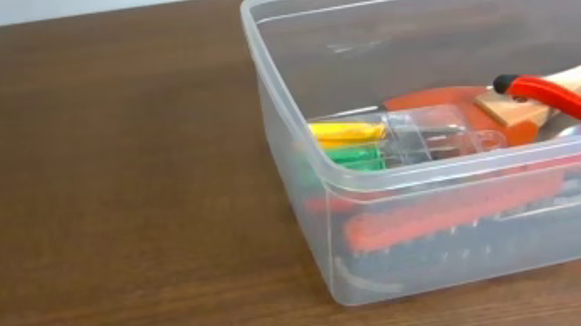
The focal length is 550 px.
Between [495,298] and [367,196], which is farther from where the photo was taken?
[495,298]

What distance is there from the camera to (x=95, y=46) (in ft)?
1.719

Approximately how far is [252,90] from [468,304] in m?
0.243

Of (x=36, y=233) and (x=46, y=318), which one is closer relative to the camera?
(x=46, y=318)

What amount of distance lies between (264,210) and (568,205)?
0.536ft

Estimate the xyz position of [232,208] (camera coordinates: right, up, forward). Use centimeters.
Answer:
(-3.7, -2.9, 34.2)

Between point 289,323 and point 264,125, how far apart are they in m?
0.146

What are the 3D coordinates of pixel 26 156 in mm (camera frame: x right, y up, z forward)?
(-197, 5, 390)

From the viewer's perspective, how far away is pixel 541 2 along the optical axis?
40.2cm

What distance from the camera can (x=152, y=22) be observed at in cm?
56.0

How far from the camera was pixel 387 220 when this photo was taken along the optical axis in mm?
232

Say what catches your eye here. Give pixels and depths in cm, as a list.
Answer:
- container [284,108]: 25.3 cm

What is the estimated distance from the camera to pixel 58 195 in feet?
1.165

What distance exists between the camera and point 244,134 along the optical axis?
0.403 m

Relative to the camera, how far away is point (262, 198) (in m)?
0.350

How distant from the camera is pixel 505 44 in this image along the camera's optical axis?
41.1cm

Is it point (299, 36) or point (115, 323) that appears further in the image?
point (299, 36)

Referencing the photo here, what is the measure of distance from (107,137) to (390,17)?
22.1 cm
